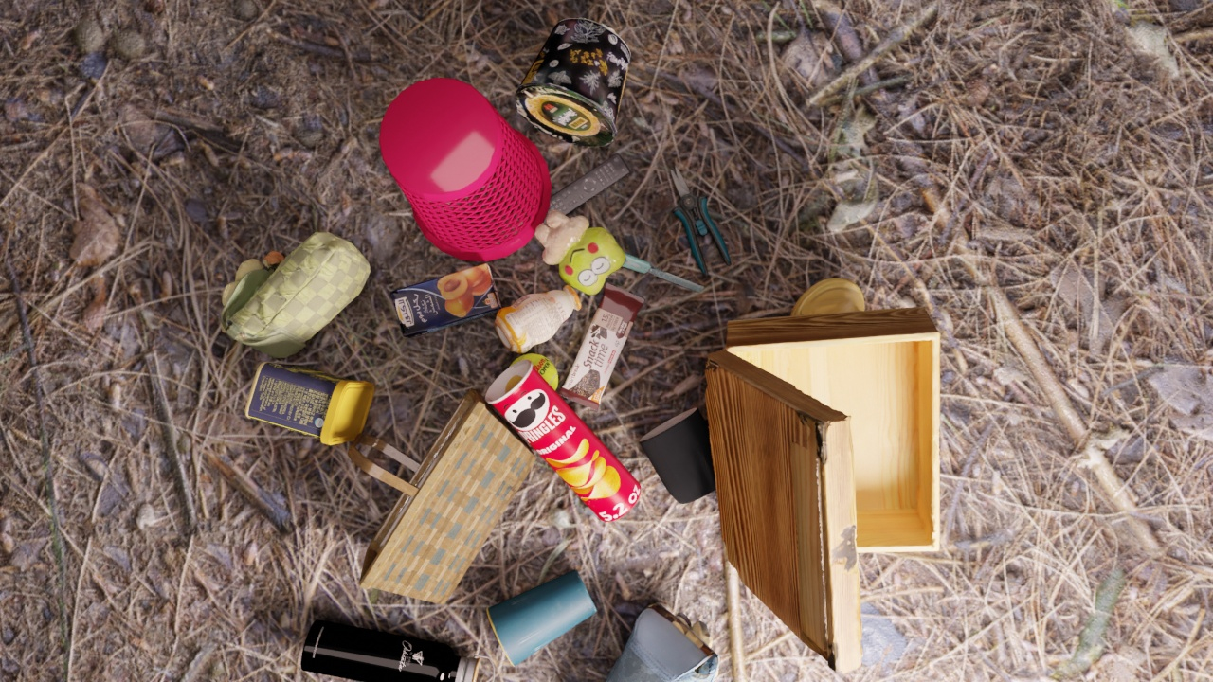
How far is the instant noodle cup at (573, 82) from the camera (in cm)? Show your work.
Edges: (574, 18), (575, 144)
Physical size parallel to the image plane ~ 15.7 cm
Apparent size = sqrt((575 - 574)**2 + (144 - 18)**2) = 126 px
Focal length ~ 870 px
Depth = focal length * physical size / apparent size = 870 * 15.7 / 126 = 108.4 cm
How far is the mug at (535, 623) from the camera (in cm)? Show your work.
Edges: (497, 638), (588, 592)
Physical size parallel to the image plane ~ 12.7 cm
Apparent size = sqrt((588 - 497)**2 + (638 - 592)**2) = 102 px
Depth = focal length * physical size / apparent size = 870 * 12.7 / 102 = 108.3 cm
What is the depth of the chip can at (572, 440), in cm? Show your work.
Edges: (500, 374), (631, 509)
Physical size parallel to the image plane ~ 22.8 cm
Apparent size = sqrt((631 - 500)**2 + (509 - 374)**2) = 188 px
Depth = focal length * physical size / apparent size = 870 * 22.8 / 188 = 105.5 cm
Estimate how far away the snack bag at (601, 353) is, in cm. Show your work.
Edges: (625, 290), (577, 403)
Physical size parallel to the image plane ~ 15.9 cm
Apparent size = sqrt((625 - 577)**2 + (403 - 290)**2) = 123 px
Depth = focal length * physical size / apparent size = 870 * 15.9 / 123 = 112.5 cm
